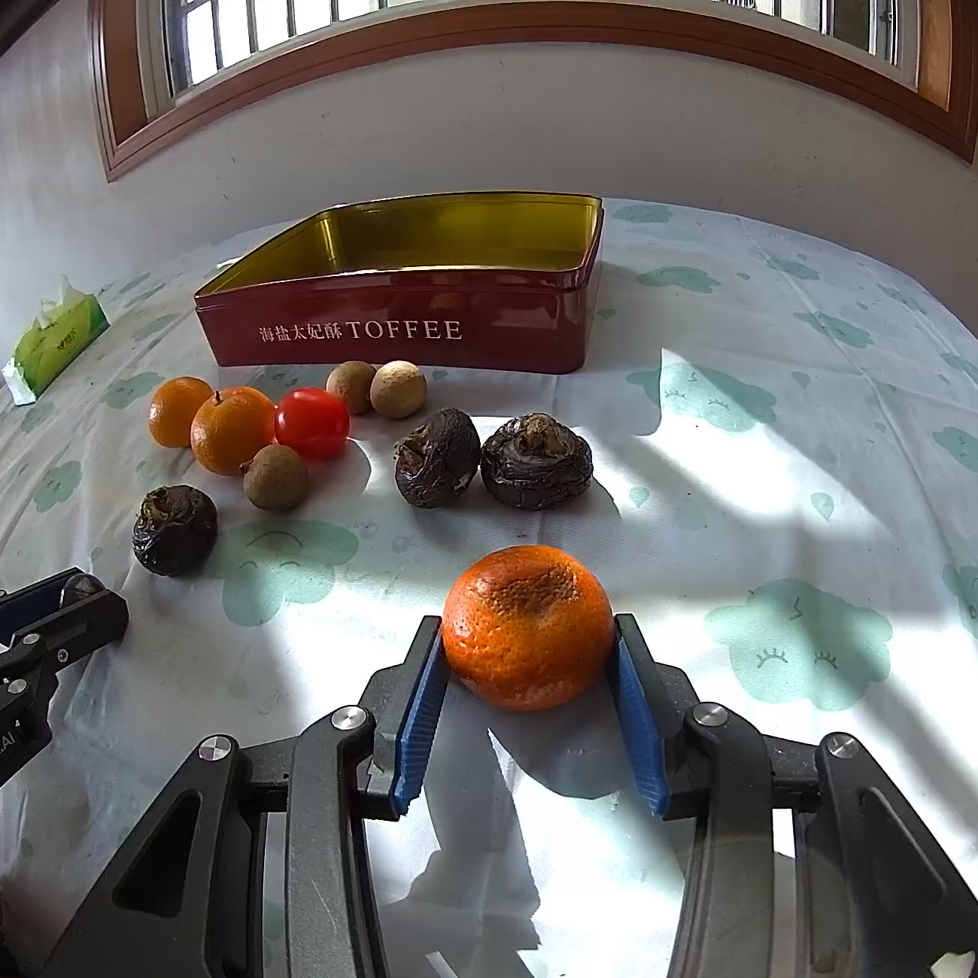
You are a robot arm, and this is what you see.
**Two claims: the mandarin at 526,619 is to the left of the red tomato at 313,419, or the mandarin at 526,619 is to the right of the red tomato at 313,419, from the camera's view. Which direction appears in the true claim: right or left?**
right

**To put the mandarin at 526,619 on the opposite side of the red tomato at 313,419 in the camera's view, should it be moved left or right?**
left

